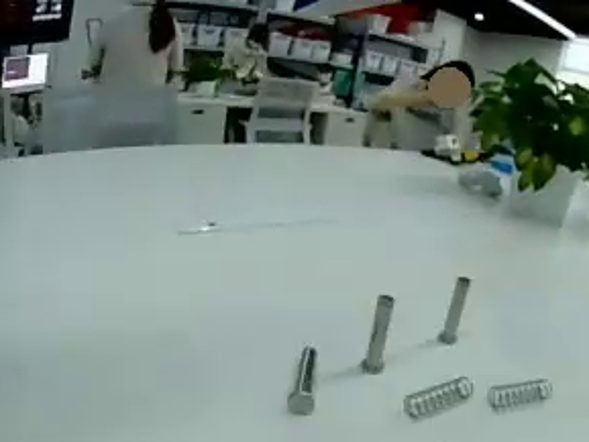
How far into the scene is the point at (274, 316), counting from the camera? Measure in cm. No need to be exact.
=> 36 centimetres
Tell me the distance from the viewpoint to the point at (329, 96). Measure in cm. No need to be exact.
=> 427 centimetres
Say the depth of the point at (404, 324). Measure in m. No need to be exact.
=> 0.36 metres
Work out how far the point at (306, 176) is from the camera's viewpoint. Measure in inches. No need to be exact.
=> 35 inches
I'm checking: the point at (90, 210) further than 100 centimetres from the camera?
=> no
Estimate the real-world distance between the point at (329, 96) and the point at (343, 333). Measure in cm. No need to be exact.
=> 416 centimetres
